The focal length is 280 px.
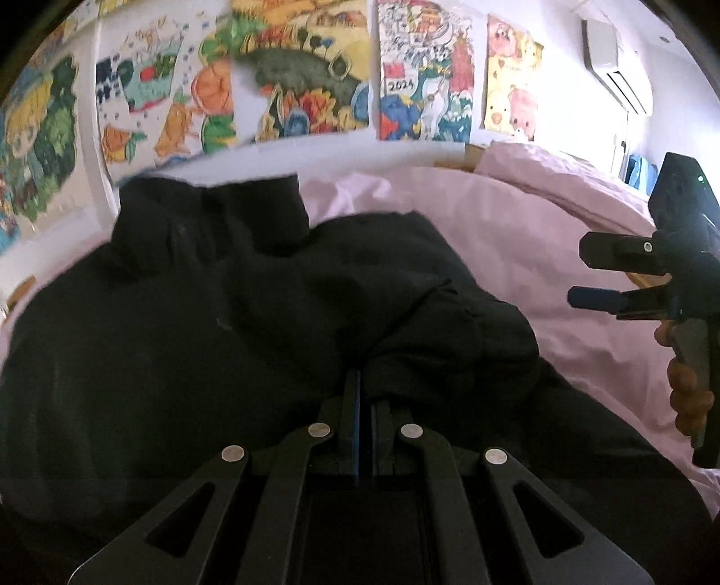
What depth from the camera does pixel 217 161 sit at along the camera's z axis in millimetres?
393

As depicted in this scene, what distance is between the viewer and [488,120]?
550 mm

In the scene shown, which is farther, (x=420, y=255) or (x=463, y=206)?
(x=463, y=206)

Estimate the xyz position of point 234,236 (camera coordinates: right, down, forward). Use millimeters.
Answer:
(-126, -67, 248)

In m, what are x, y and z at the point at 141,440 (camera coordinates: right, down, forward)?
(-0.105, 0.065, 0.088)

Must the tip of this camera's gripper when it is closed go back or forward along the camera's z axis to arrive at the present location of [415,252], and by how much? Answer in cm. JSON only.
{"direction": "forward", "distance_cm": 9.5}

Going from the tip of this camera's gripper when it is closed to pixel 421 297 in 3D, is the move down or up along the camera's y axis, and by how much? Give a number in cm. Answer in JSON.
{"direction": "up", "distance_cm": 3.9}

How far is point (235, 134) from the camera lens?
38.0 cm

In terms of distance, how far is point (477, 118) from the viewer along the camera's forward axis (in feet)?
1.762

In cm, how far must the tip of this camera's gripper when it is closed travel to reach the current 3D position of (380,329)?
3.3

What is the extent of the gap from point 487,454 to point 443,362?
3.05 inches

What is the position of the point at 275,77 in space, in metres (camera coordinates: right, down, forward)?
(-0.149, -0.396, 0.345)

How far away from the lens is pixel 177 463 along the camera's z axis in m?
0.091

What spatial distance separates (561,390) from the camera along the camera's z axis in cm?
15.5

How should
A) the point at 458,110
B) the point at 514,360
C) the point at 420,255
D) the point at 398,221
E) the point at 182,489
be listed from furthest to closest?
the point at 458,110 → the point at 398,221 → the point at 420,255 → the point at 514,360 → the point at 182,489

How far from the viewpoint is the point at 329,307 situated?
0.163m

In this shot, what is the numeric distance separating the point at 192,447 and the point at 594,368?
0.947ft

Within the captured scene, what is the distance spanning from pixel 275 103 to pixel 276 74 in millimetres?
58

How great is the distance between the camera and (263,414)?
0.380ft

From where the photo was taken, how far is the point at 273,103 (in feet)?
1.238

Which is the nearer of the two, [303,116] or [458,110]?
[303,116]

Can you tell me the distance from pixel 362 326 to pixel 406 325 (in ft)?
0.085

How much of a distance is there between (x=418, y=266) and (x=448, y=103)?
0.537 meters

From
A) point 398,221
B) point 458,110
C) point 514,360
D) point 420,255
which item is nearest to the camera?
point 514,360

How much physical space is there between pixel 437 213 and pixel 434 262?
0.475 ft

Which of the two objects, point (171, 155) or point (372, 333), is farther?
point (171, 155)

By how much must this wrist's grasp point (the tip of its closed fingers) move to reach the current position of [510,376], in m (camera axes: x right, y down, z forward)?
(0.099, 0.013, 0.029)
